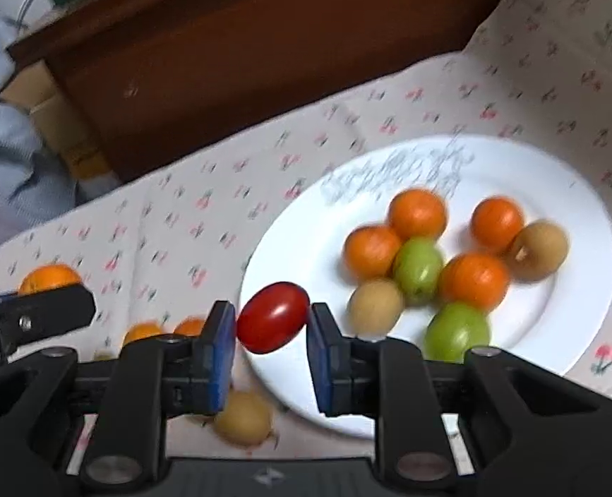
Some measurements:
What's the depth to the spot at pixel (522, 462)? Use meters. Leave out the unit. 0.059
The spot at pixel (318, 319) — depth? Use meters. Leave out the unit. 0.129
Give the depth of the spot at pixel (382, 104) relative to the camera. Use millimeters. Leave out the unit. 412
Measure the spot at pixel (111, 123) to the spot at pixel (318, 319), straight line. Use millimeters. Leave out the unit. 438
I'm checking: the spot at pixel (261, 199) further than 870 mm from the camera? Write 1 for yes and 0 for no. 0
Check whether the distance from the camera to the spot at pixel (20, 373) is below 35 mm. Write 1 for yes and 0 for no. 0
